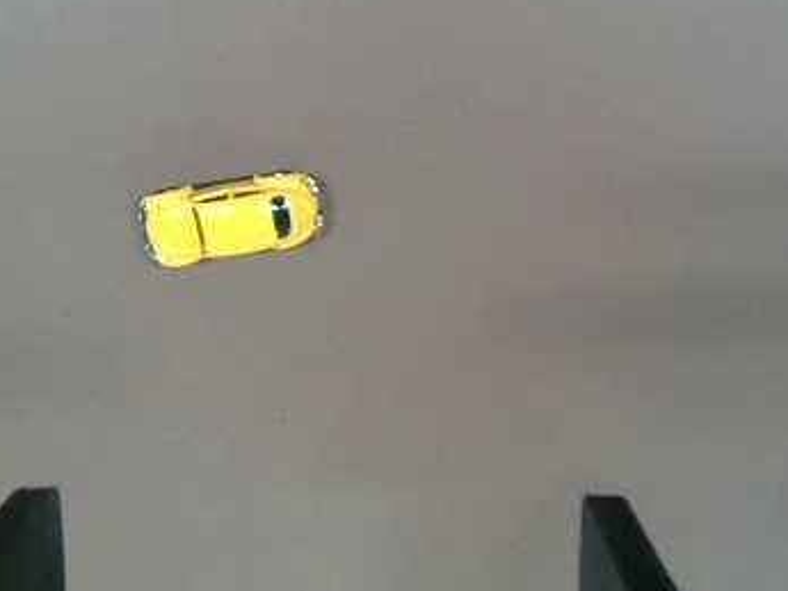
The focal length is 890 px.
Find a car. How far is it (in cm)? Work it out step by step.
Pixel: (231, 217)
Edge pixels: (142, 232), (322, 202)
Size in pixels = √((322 - 142)² + (232 - 202)²) = 182 px
Real size ≈ 11.1 cm
Depth = focal length × real size / size in pixels = 890 × 11.1 / 182 = 54.3 cm
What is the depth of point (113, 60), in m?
0.538
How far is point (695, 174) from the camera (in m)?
0.556
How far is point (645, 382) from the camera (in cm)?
58.6
